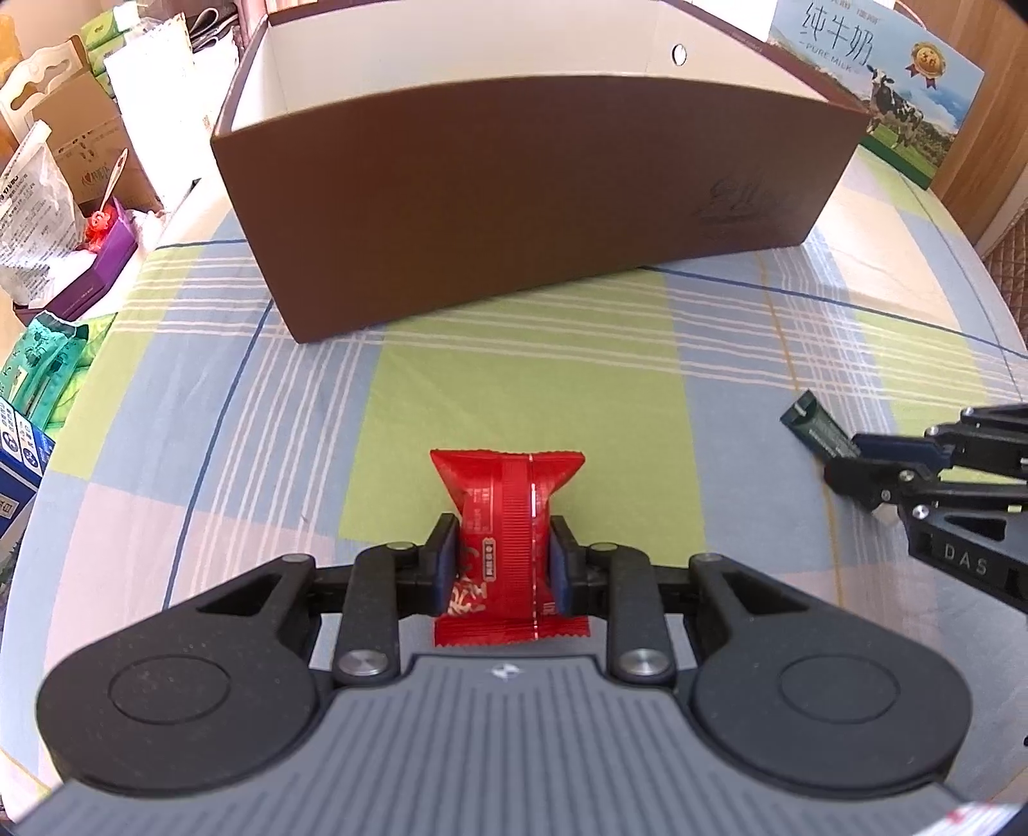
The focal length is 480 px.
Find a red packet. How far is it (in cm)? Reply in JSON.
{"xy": [501, 602], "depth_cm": 12.8}
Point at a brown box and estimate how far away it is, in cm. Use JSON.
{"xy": [426, 155], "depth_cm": 15.6}
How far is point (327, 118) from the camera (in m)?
0.129
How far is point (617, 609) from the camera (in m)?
0.076
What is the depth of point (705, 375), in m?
0.226
